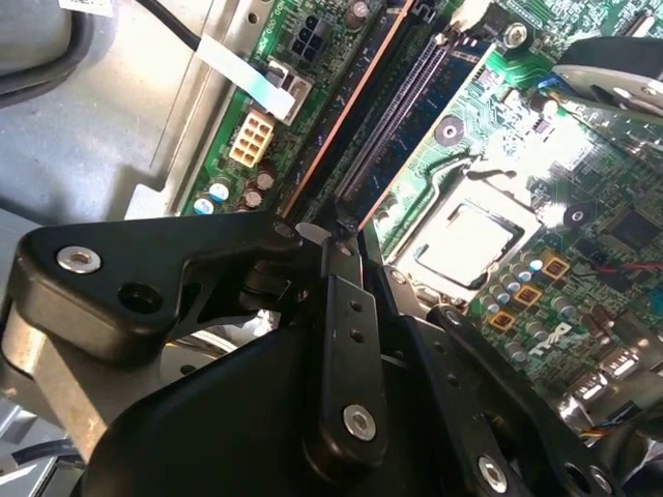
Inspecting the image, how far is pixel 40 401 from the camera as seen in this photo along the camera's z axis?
72mm

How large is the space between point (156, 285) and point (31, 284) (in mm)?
19

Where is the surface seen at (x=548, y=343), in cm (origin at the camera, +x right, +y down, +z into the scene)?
(12.1, 5.3, 22.6)

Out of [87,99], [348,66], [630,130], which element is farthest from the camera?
[87,99]

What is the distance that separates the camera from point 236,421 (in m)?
0.06

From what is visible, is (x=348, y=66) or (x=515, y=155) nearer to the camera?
(x=348, y=66)

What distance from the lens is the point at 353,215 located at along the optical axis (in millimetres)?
151

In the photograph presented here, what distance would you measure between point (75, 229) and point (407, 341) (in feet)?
0.24

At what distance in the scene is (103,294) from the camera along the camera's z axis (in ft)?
0.22

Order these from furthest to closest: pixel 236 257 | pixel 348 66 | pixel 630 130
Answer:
pixel 348 66
pixel 630 130
pixel 236 257

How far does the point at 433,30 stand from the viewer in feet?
0.46

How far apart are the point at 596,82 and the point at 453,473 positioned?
0.382 ft

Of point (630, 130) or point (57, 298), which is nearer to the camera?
point (57, 298)

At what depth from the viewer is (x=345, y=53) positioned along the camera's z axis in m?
0.15

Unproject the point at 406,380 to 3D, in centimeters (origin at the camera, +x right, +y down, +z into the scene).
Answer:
(1.6, 2.8, 8.7)

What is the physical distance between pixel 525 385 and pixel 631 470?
130mm

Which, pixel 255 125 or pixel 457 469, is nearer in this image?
pixel 457 469

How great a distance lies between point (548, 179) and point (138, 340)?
0.568 feet

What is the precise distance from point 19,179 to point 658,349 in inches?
12.70

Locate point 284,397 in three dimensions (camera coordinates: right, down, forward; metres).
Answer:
(-0.008, 0.026, 0.071)

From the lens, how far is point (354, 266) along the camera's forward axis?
0.12m

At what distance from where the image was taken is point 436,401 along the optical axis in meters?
0.08

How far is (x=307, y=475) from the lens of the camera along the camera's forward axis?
0.196 ft
